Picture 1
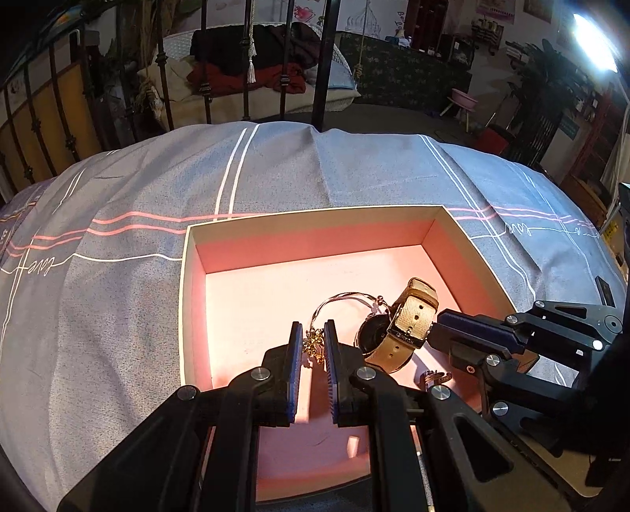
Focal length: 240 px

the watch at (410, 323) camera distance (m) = 0.103
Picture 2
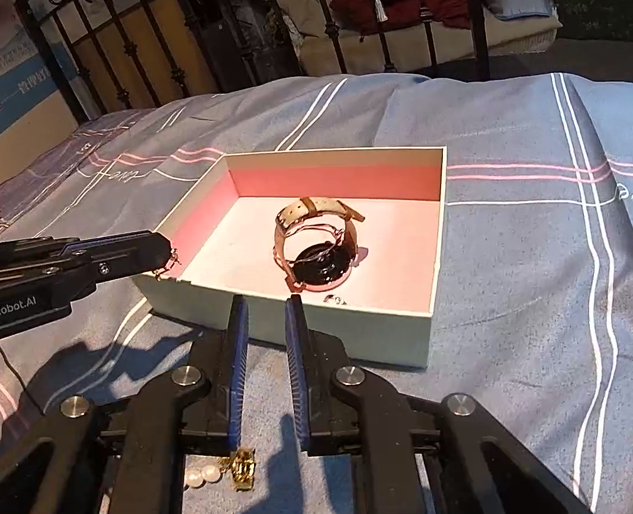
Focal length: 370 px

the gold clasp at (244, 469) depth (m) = 0.160
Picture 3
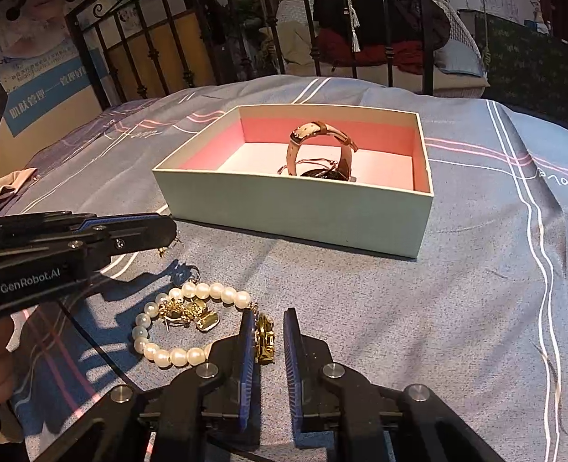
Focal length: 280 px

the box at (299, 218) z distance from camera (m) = 0.179
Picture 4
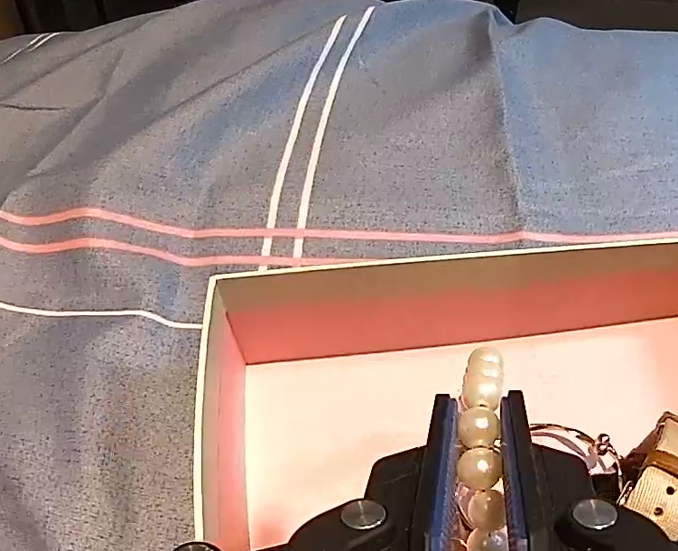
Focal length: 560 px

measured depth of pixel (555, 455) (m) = 0.091
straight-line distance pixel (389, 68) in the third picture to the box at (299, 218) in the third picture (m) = 0.780
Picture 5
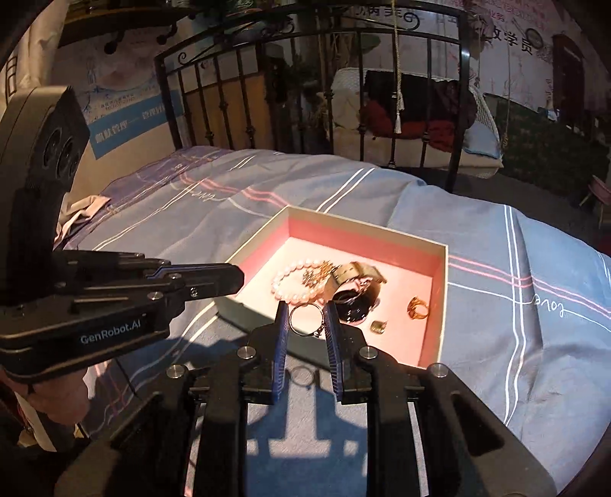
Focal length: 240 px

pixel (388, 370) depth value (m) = 0.067
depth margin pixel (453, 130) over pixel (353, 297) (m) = 0.790
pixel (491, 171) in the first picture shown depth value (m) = 0.341
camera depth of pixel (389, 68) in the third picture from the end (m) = 0.704
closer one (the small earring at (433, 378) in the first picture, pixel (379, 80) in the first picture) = small earring at (433, 378) in the first picture
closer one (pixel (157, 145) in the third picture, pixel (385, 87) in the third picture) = pixel (157, 145) in the third picture
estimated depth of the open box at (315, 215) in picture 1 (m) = 0.155
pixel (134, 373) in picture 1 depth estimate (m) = 0.107
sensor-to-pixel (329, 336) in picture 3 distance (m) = 0.135
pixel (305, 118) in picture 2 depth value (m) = 0.419
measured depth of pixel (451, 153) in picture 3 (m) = 0.255
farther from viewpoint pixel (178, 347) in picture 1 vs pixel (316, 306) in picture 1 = pixel (316, 306) in picture 1
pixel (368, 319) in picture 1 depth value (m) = 0.153
